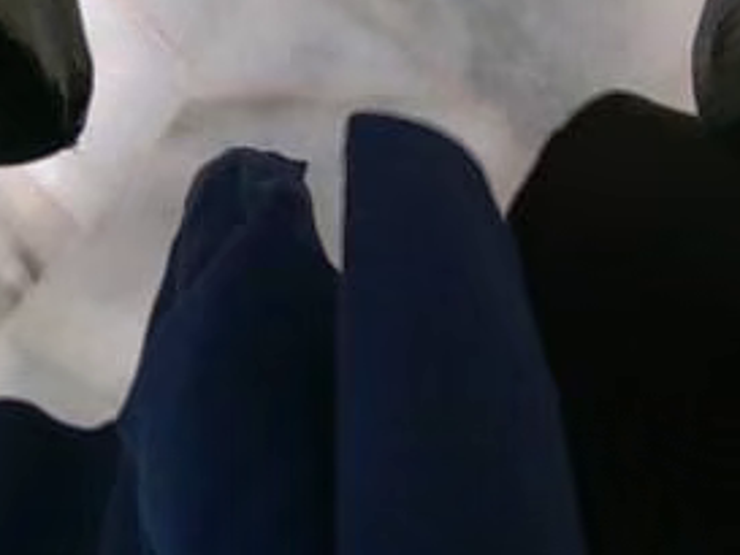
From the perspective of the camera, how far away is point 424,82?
2.239ft

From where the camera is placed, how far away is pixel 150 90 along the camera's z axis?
66.4 centimetres

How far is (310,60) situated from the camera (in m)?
0.668

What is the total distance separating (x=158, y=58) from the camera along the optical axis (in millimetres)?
657

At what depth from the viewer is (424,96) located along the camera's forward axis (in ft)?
2.250

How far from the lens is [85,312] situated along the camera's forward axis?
2.347ft

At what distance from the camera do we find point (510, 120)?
699 mm

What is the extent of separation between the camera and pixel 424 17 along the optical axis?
0.667 m

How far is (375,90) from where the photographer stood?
2.234ft
